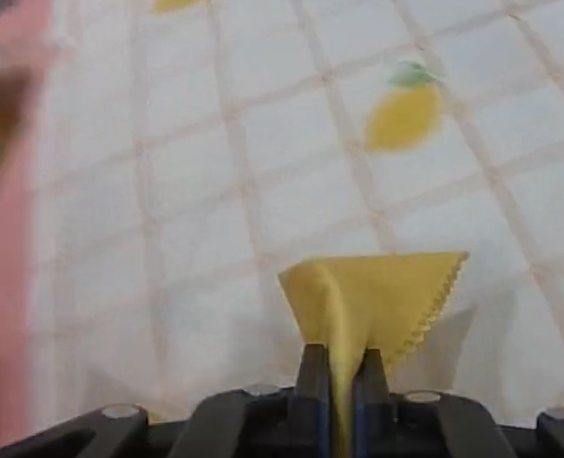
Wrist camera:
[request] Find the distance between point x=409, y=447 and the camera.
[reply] The camera is 88 millimeters from point x=409, y=447.
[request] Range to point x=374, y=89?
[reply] Point x=374, y=89 sits about 285 millimeters away.
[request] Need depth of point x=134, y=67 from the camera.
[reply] Roughly 353 millimeters from the viewpoint.
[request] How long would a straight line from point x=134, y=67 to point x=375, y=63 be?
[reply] It comes to 141 millimeters.
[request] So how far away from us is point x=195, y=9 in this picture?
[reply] Its depth is about 364 millimeters.
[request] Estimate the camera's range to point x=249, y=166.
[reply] Depth: 286 millimeters.
